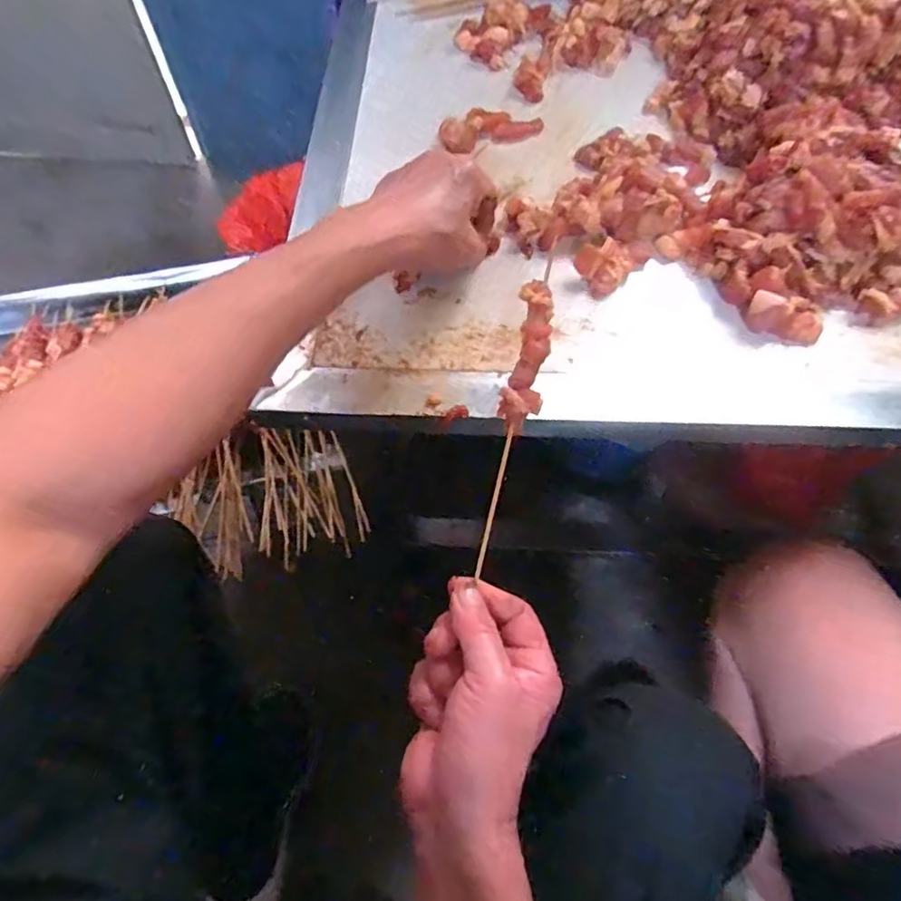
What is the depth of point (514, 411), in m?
0.345
